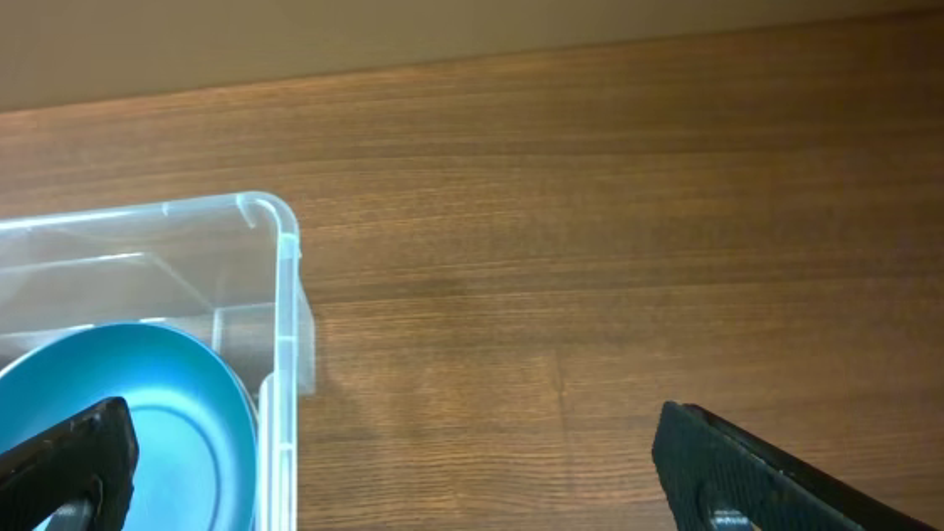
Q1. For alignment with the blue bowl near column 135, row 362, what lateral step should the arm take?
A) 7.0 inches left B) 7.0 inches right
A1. A) 7.0 inches left

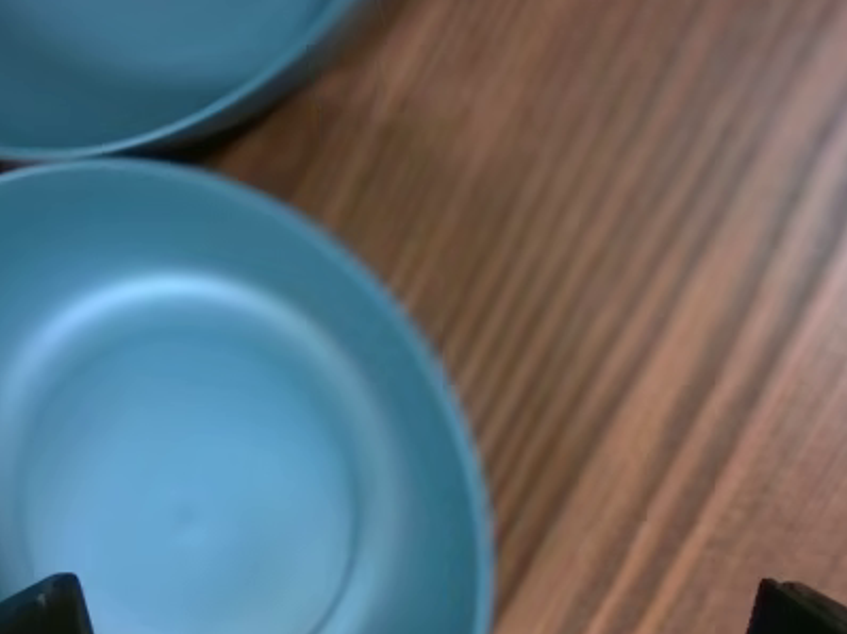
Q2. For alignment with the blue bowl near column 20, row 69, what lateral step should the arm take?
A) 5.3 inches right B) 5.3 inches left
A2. B) 5.3 inches left

